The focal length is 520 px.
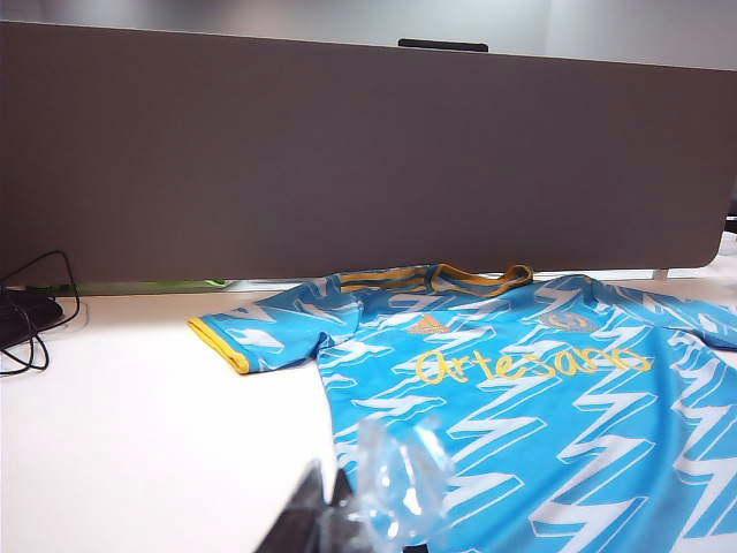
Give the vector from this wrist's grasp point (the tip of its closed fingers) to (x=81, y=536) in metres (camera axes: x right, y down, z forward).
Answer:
(-0.180, 0.127, 0.239)

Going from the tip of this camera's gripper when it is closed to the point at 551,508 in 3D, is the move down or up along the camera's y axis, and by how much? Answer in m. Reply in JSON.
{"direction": "down", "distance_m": 0.124}

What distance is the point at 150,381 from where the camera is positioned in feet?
1.69

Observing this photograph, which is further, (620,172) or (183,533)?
(620,172)

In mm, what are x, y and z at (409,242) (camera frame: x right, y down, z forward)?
(47, -53, 780)

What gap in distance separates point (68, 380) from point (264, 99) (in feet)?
1.26

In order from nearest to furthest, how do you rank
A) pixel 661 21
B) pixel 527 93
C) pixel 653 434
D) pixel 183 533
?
pixel 183 533
pixel 653 434
pixel 527 93
pixel 661 21

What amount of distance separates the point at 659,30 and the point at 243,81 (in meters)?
2.84

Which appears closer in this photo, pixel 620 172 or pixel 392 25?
pixel 620 172

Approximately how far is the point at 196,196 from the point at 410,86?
0.31 m

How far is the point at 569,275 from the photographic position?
0.83 meters

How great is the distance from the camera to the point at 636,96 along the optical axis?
2.427 ft

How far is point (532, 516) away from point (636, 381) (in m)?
0.26

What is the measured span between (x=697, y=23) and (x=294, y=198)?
2.81 m

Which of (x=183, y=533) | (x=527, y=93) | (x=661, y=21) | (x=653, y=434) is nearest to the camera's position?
(x=183, y=533)

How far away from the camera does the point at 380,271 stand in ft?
2.59

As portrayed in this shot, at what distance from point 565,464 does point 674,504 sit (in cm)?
7.6

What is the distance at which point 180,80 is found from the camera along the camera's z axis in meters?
0.62

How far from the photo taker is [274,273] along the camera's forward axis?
761mm

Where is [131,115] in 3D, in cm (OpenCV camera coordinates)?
(-29.5, -19.4, 62.9)

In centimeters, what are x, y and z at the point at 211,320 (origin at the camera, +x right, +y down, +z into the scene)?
(-20.7, 5.3, 65.0)

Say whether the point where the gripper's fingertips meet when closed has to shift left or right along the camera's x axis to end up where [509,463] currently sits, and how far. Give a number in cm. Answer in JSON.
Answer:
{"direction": "right", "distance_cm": 11.3}

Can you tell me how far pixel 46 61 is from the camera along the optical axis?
0.59m

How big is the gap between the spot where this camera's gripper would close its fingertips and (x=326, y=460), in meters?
0.34

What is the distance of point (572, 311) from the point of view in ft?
2.41

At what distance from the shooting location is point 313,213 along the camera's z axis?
28.75 inches
